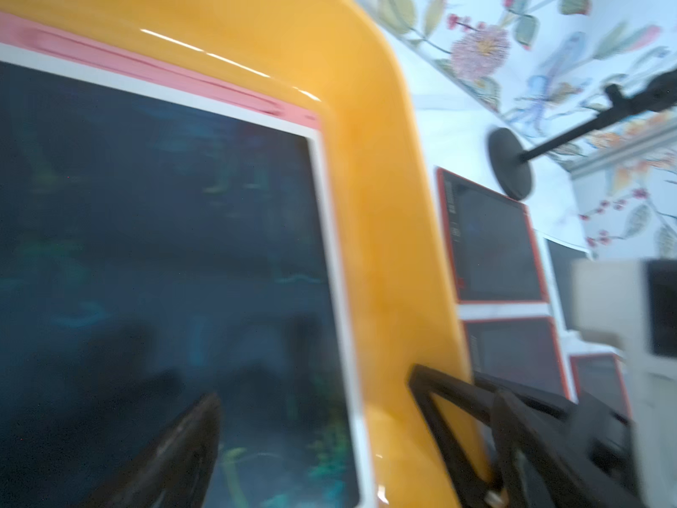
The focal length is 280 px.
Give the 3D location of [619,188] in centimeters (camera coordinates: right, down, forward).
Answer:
(64.4, -14.1, 60.0)

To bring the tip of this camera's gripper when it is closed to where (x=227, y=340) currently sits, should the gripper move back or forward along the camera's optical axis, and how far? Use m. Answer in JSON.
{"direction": "forward", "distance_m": 0.051}

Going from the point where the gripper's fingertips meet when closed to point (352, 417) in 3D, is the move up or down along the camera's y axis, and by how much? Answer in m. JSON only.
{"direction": "down", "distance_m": 0.046}

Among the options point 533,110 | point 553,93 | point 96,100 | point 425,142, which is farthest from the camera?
point 533,110

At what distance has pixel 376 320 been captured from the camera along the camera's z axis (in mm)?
191

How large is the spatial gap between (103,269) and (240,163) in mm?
83

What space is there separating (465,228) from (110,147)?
0.998 ft

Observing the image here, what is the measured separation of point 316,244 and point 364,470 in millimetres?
134

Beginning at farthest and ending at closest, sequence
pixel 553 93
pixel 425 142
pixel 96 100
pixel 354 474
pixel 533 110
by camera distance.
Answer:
pixel 533 110, pixel 553 93, pixel 425 142, pixel 354 474, pixel 96 100

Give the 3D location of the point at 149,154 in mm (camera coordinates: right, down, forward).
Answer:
(-92, -46, 147)

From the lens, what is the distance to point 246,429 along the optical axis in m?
0.146

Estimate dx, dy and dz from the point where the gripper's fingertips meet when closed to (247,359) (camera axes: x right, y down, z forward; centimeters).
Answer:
(-5.3, 0.2, 5.5)

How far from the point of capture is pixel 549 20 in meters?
0.347

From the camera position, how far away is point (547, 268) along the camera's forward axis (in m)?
0.419

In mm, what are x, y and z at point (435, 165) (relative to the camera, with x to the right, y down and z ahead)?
(109, -93, 308)

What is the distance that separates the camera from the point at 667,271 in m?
0.074

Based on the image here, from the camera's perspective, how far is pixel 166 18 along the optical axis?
16.5 centimetres

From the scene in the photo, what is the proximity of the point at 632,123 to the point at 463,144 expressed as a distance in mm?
477

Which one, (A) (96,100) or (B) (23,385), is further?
(A) (96,100)

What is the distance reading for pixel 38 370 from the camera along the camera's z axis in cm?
11.4

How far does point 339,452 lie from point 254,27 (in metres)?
0.244

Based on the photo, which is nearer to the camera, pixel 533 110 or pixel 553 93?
pixel 553 93

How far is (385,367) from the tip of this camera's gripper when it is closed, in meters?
0.096

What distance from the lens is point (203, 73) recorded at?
174 millimetres

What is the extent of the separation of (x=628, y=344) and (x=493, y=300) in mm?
248

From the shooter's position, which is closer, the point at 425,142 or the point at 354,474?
the point at 354,474

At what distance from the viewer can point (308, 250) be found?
185 mm
